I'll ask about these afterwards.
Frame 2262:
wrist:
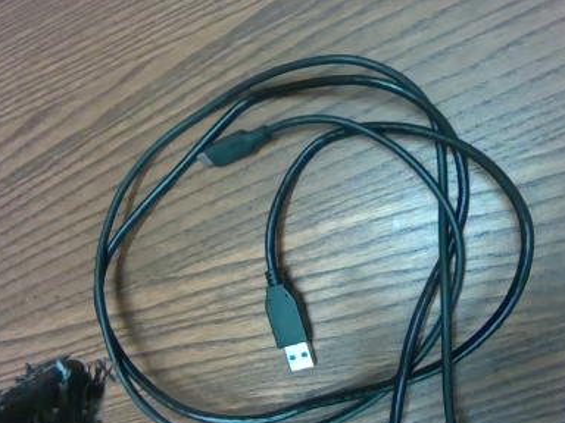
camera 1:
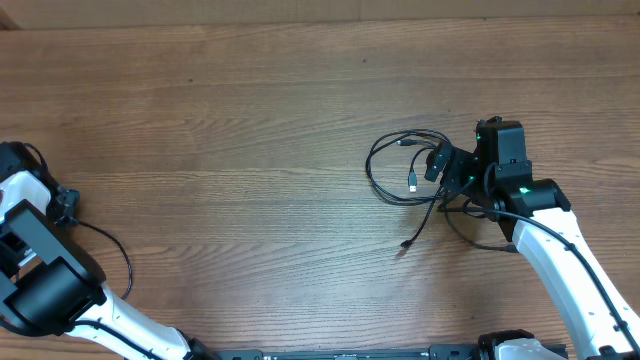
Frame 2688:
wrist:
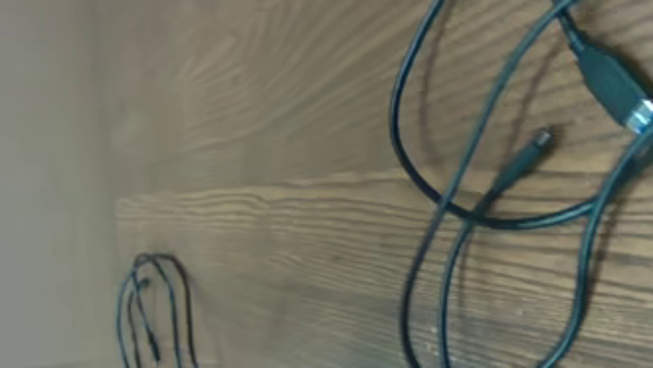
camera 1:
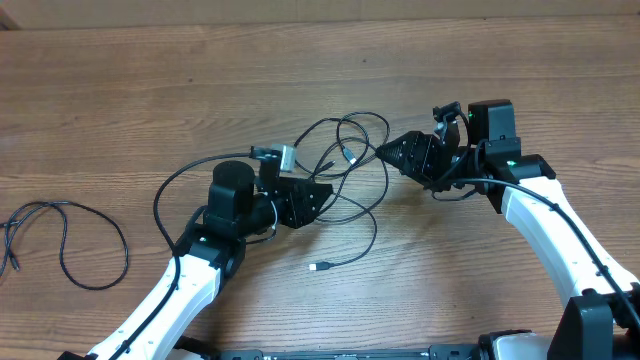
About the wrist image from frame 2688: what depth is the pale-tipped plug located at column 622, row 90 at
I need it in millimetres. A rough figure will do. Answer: Approx. 216 millimeters.
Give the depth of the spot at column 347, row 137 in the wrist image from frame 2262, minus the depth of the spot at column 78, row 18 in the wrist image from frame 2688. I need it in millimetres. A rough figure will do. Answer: -725 millimeters.
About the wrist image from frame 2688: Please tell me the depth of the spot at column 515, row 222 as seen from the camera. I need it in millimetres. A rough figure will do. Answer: Approx. 271 millimeters.
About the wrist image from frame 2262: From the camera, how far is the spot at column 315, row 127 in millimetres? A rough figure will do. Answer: Approx. 233 millimeters.
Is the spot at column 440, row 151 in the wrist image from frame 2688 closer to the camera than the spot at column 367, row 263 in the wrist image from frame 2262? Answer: No.
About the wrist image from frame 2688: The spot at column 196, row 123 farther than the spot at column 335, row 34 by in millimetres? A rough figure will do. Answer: Approx. 226 millimeters.
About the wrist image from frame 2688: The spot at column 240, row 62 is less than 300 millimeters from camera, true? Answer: No.
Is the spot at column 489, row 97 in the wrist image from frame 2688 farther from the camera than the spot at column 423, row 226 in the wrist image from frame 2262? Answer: Yes.
